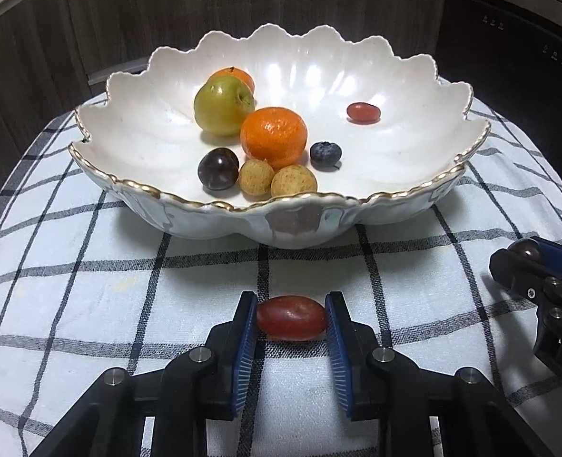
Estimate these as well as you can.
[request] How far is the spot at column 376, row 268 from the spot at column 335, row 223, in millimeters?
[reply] 61 millimeters.
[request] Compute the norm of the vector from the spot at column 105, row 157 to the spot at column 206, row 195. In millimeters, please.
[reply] 70 millimeters.
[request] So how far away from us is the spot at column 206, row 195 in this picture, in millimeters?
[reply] 180 millimeters.
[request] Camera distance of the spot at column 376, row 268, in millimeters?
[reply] 152 millimeters.
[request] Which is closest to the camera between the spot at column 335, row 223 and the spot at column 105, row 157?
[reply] The spot at column 335, row 223.
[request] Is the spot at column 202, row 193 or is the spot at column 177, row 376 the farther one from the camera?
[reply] The spot at column 202, row 193.
